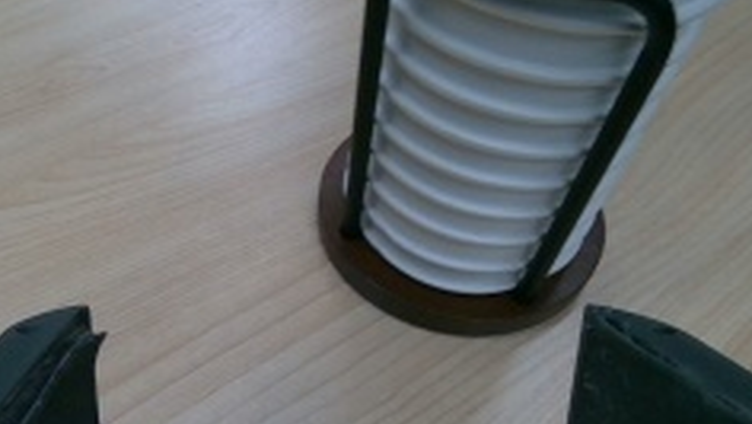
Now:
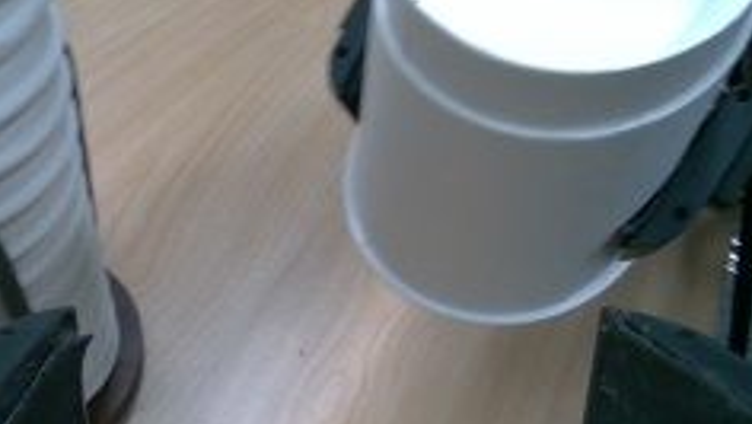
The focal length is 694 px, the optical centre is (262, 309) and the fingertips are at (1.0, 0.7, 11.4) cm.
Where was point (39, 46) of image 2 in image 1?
out of view
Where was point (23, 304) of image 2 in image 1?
[626, 128]
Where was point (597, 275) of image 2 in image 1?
out of view
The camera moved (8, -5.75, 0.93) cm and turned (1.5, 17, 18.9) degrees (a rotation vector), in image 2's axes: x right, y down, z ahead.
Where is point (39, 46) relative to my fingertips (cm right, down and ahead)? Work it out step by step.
Same point in image 1: out of view, so can't triangulate
Depth by eye ~ 15.3 cm
Right of the camera = (x - centre x) * depth / focal length = (39 - 262) * 15.3 / 694 = -4.9 cm
Down from the camera = (y - centre y) * depth / focal length = (46 - 309) * 15.3 / 694 = -5.8 cm
Offset = (right, down, depth) - fingertips = (-4.9, -5.8, 15.3) - (1.0, 0.7, 11.4) = (-5.9, -6.5, 3.9) cm
Between the fingers? no
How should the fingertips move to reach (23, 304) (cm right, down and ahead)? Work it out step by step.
Same point in image 1: (626, 128)
Lens distortion: small
Corrected for the turn = (626, 128) rotated by (-1.5, -17, -18.9) degrees = (329, 96)
Shift in x = 329 - 23 = 306 px
Pixels from centre = 329 - 262 = 67 px
Depth = (focal length * move right - pixels from centre * move ahead) / shift = (694 * 8 - 67 * 0.93) / 306 = (5552 - 62.31) / 306 = 5489.69 / 306 = 17.9 cm
Right of the camera = (x - centre x) * depth / focal length = (23 - 262) * 17.9 / 694 = -6.2 cm
Down from the camera = (y - centre y) * depth / focal length = (304 - 309) * 17.9 / 694 = -0.1 cm
Offset = (right, down, depth) - fingertips = (-6.2, -0.1, 17.9) - (1.0, 0.7, 11.4) = (-7.2, -0.8, 6.5) cm
Between the fingers? no
